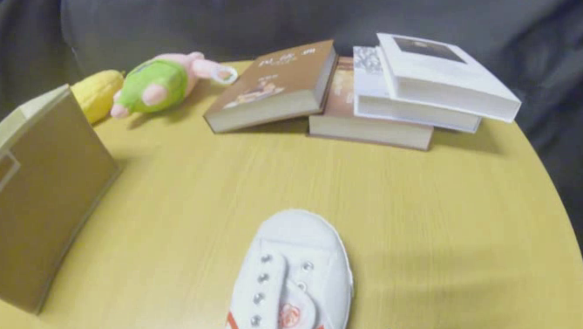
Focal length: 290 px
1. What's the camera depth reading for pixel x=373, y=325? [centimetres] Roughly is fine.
19 centimeters.
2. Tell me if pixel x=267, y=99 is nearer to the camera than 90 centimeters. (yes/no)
Yes.
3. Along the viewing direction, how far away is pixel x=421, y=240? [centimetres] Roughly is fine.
25 centimeters.
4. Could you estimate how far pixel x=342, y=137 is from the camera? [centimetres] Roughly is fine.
38 centimeters.
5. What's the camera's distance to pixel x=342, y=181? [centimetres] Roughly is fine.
32 centimeters.
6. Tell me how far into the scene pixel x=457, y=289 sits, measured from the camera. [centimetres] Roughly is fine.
21 centimeters.
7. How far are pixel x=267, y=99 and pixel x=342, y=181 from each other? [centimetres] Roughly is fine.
16 centimeters.
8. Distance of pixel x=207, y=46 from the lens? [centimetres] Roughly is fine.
78 centimeters.
